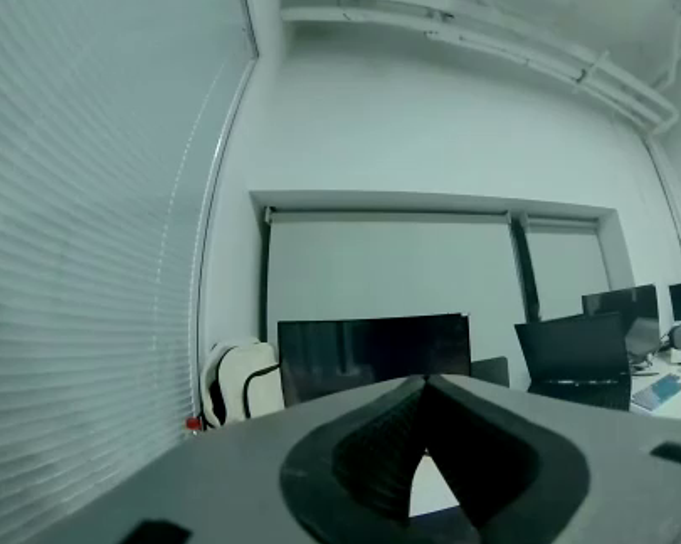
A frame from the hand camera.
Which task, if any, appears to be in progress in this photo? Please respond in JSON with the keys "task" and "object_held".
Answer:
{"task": "no clear task visible", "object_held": null}
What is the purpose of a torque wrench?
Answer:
A torque wrench is used to tighten a fastener to a specified torque.
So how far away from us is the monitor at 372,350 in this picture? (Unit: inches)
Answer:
31.5 inches
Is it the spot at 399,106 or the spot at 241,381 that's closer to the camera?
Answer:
the spot at 241,381
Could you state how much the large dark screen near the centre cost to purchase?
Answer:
The photo does not show the purchase price of the screen, so I cannot tell.
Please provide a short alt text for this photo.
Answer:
A wrist or gripper camera view of an office with dark screens, window blinds and pale walls.
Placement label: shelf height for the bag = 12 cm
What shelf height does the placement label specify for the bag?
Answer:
The label specifies a shelf height of 12 cm.
